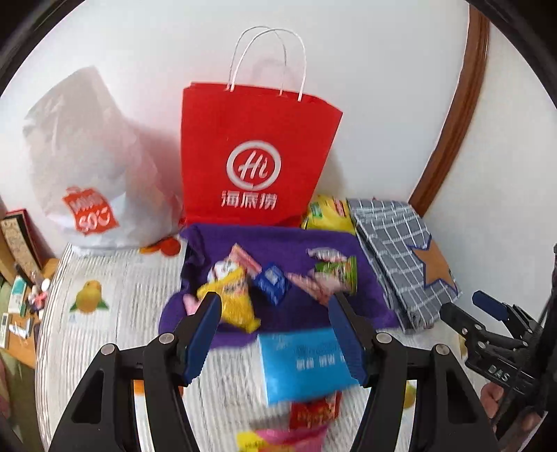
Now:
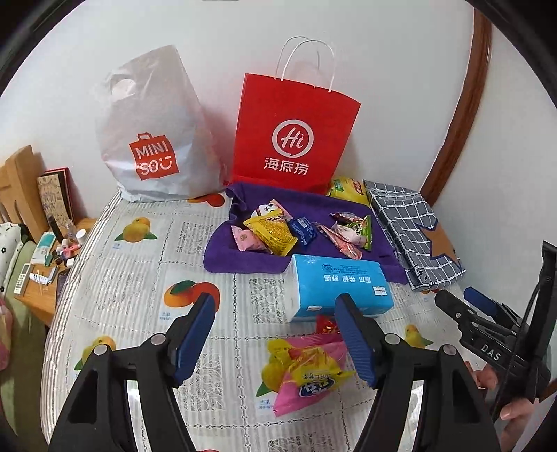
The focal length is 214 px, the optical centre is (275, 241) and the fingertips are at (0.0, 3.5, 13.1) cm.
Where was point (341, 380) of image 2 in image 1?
out of view
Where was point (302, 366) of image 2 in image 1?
out of view
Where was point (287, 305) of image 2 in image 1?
[256, 387]
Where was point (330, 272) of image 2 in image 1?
[303, 357]
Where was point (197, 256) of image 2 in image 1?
[153, 331]
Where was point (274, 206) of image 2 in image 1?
[234, 264]
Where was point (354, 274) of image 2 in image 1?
[333, 352]
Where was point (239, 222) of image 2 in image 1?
[193, 290]
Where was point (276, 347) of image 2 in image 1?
[246, 442]
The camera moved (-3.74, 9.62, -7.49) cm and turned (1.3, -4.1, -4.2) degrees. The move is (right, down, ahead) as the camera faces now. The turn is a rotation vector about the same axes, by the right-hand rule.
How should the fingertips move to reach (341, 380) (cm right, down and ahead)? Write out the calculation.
In image 1: out of view, so can't triangulate
Depth ≈ 19.2 cm
Right of the camera ≈ 7.3 cm
Down from the camera ≈ 15.3 cm
Offset = (right, down, depth) - fingertips = (7.3, 15.3, 19.2) - (0.0, 3.5, 13.1) = (7.3, 11.8, 6.1) cm
If I closed now, would that point be between the fingertips? no
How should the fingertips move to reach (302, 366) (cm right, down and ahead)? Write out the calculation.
In image 1: out of view, so can't triangulate
Depth ≈ 19.1 cm
Right of the camera ≈ 2.8 cm
Down from the camera ≈ 12.8 cm
Offset = (right, down, depth) - fingertips = (2.8, 12.8, 19.1) - (0.0, 3.5, 13.1) = (2.8, 9.3, 6.0) cm
If I closed now, would that point be between the fingertips? no
